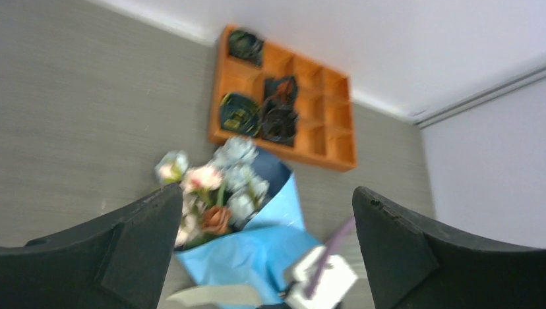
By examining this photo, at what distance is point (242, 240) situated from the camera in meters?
0.45

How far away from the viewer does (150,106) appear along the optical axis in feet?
1.69

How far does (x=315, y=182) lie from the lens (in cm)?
65.0

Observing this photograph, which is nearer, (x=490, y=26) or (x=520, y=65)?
(x=490, y=26)

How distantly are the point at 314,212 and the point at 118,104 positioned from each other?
1.442 ft

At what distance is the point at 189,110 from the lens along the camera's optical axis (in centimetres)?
55.1

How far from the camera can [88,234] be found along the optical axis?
0.261ft

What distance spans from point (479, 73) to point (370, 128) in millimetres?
301

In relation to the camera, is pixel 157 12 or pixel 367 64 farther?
pixel 367 64

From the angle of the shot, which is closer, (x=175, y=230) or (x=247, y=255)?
(x=175, y=230)

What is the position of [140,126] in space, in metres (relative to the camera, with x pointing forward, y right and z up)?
(0.495, -0.231, 0.048)

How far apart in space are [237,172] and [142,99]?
0.715 feet

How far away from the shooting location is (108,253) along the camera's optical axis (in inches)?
3.19

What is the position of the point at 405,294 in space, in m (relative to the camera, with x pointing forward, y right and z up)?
(0.090, 0.042, -0.044)

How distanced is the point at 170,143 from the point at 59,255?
1.547ft

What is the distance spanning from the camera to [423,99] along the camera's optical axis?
33.44 inches

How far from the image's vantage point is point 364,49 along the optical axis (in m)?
0.67

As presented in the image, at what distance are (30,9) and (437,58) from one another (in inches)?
32.72

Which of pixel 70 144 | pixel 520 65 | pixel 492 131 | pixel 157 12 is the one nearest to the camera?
pixel 70 144

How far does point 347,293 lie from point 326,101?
0.44 meters

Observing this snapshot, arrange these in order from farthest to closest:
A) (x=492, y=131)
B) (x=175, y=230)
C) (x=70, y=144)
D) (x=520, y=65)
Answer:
1. (x=492, y=131)
2. (x=520, y=65)
3. (x=70, y=144)
4. (x=175, y=230)

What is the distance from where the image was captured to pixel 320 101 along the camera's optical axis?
0.70 m

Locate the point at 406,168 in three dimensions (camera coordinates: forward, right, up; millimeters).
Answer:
(843, 395, -43)
